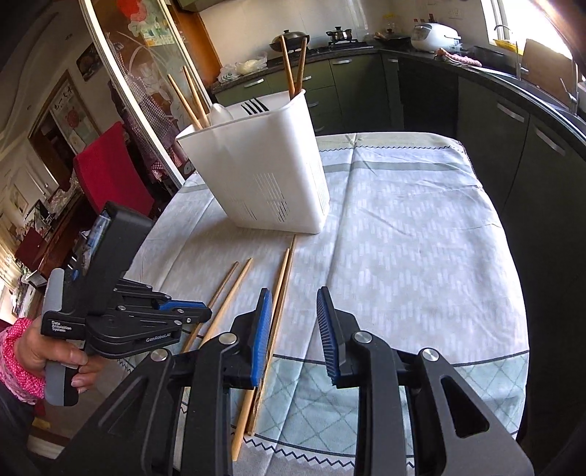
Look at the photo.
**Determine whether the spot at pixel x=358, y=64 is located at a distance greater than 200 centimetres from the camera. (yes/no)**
No.

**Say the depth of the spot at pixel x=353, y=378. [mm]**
I'd say 66 millimetres.

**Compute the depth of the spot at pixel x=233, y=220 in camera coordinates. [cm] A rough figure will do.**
That's 32 centimetres.

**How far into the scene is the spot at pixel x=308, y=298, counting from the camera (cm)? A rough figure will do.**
Depth: 22 centimetres.

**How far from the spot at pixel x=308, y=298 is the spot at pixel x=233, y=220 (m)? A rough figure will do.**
0.16 metres or so.

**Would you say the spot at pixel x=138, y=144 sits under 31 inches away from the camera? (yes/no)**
No.

